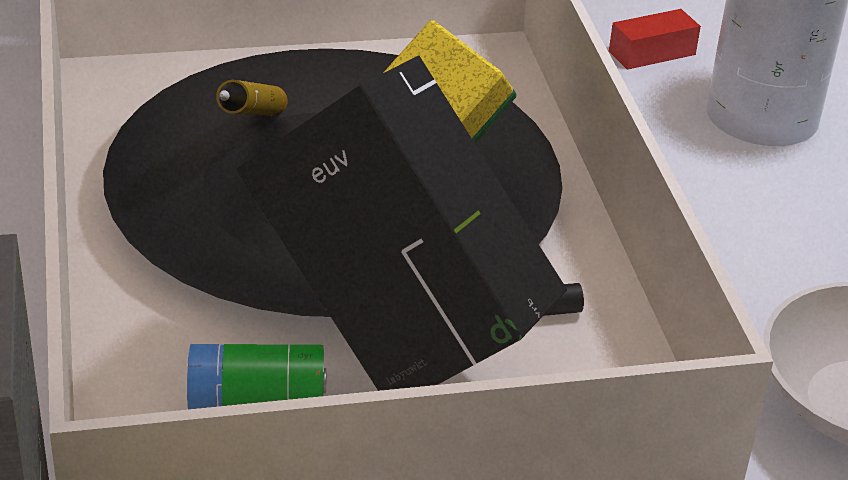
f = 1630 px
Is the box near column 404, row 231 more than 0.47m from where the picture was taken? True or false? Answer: true
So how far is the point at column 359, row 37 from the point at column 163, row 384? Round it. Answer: roughly 0.33m
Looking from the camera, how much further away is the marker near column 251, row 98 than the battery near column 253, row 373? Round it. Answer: roughly 0.12m
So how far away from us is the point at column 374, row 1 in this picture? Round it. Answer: roughly 1.00m
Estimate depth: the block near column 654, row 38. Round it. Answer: roughly 1.00m
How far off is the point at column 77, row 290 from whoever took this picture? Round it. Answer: roughly 0.81m
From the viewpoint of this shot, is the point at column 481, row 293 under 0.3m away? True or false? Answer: false
